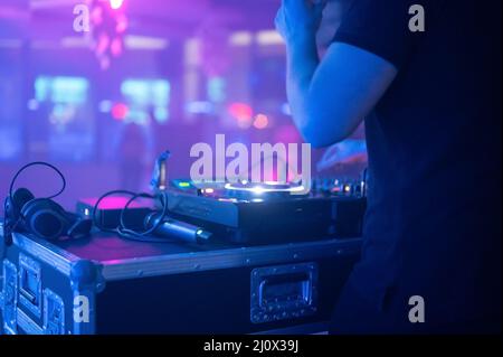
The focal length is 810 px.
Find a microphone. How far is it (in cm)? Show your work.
Pixel: (177, 229)
Edge pixels: (144, 221), (208, 238)
Span in pixels = √((208 − 144)² + (238 − 221)²) = 66 px
True span ≈ 18.8 cm
Depth = focal length × true span / span in pixels = 810 × 18.8 / 66 = 230.7 cm
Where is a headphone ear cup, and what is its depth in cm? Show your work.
Pixel: (44, 218)
Edge pixels: (25, 204), (64, 231)
Span in pixels = √((64 − 25)² + (231 − 204)²) = 47 px
True span ≈ 13.3 cm
Depth = focal length × true span / span in pixels = 810 × 13.3 / 47 = 229.2 cm
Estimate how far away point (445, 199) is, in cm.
176.8
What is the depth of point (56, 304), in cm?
214.4
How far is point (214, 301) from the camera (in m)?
2.175
